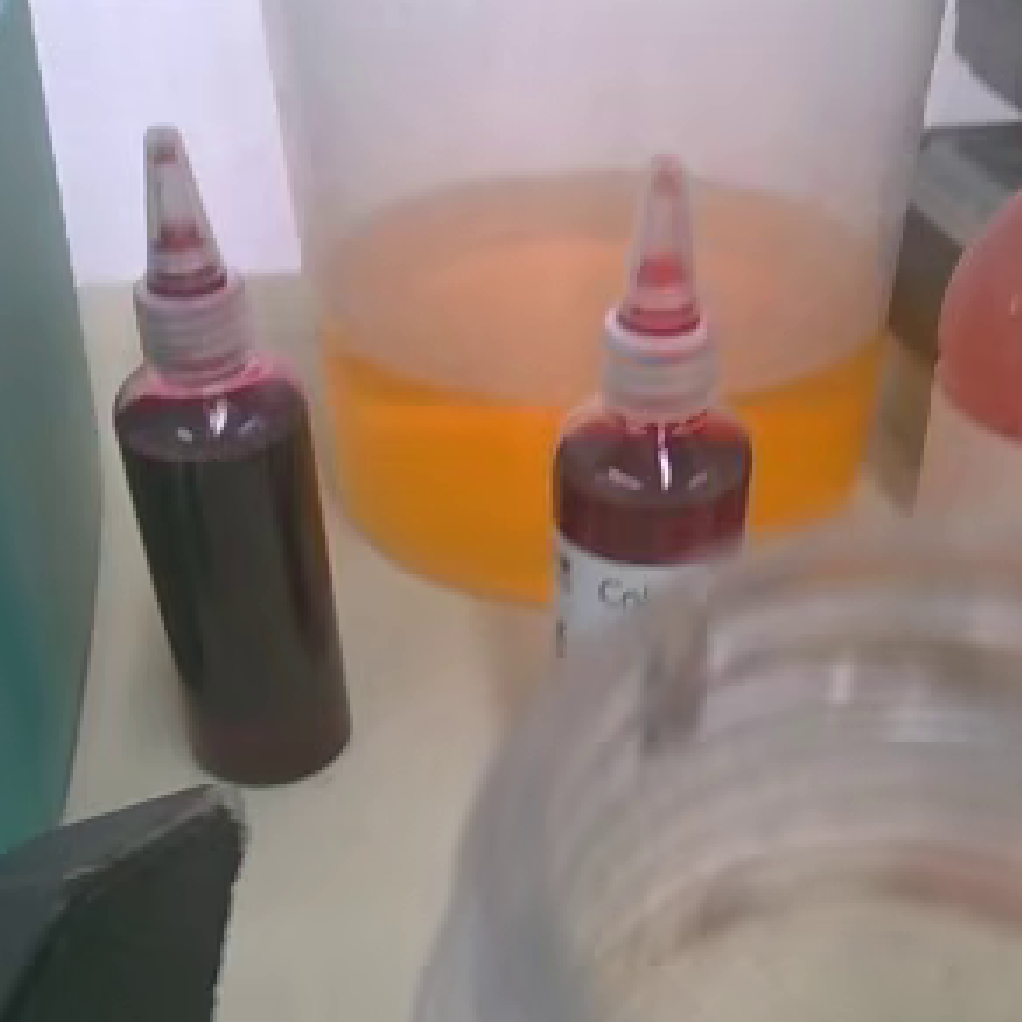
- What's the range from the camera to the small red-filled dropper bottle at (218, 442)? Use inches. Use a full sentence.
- The z-distance from the camera to the small red-filled dropper bottle at (218, 442) is 10.5 inches.
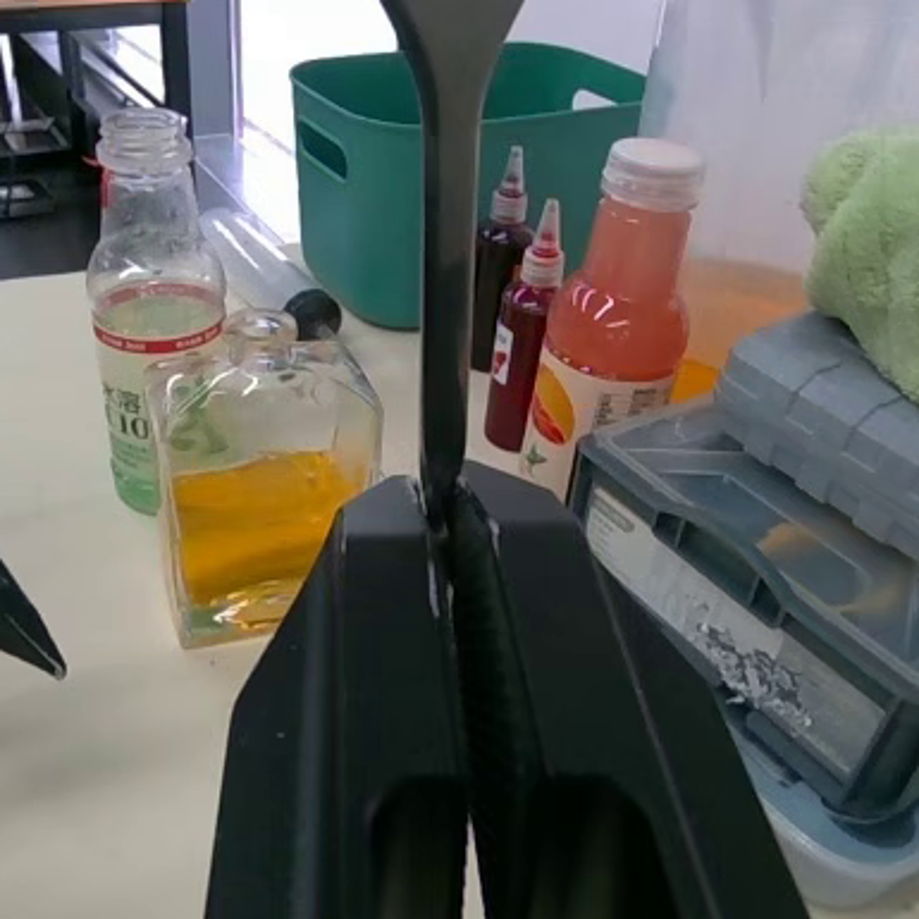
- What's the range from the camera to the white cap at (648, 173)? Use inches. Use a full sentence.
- The z-distance from the camera to the white cap at (648, 173) is 14.8 inches.
